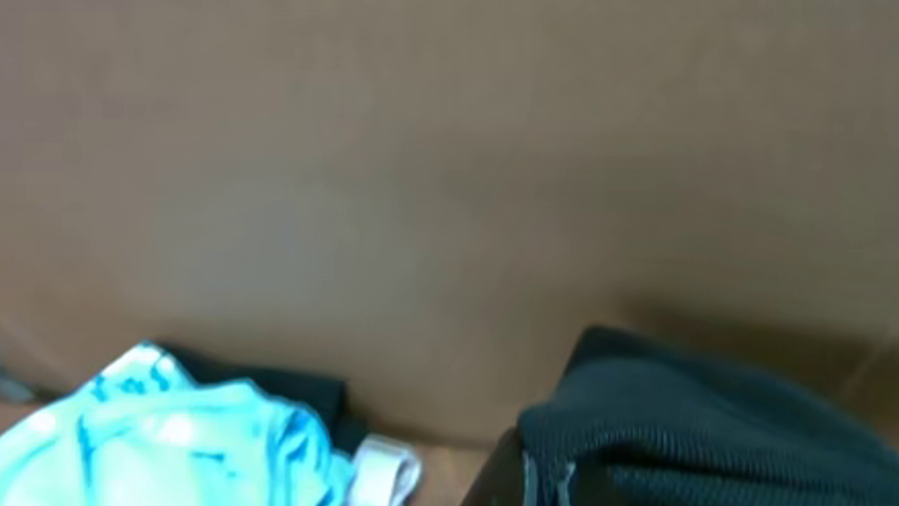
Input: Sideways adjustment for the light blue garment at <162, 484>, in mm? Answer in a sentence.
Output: The off-center distance of the light blue garment at <162, 484> from the gripper centerline is 247mm to the left.
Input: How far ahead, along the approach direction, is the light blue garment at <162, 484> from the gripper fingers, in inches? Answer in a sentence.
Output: In the gripper's forward direction, the gap from the tips to the light blue garment at <162, 484> measures 9.3in.
